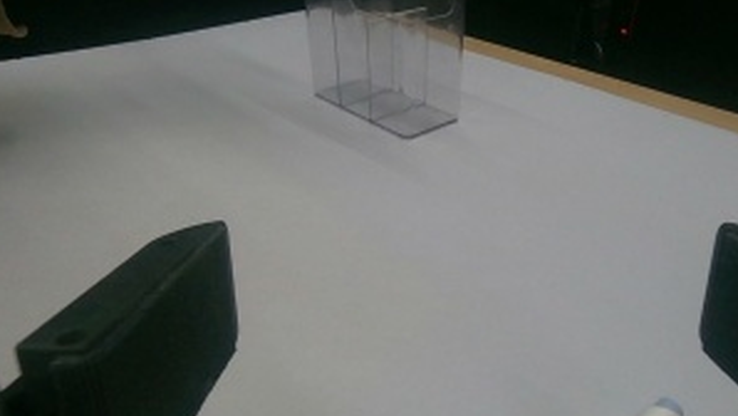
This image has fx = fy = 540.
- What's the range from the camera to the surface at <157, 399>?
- approximately 0.069 metres
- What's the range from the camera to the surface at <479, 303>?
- approximately 0.253 metres
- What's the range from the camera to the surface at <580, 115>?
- approximately 0.439 metres
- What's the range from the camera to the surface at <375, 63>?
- approximately 0.407 metres
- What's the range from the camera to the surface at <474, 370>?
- approximately 0.218 metres
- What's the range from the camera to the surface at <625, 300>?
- approximately 0.250 metres
